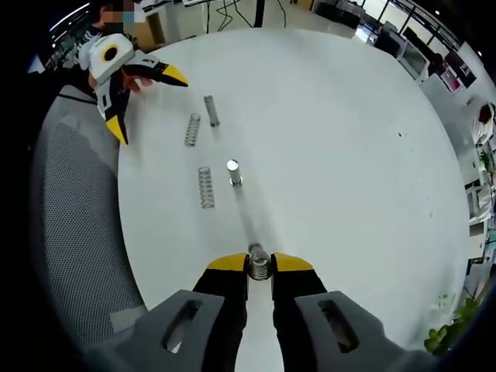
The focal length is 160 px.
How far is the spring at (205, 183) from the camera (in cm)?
21.7
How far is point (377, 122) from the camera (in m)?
0.268
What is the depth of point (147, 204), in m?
0.198
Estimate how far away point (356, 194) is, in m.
0.217
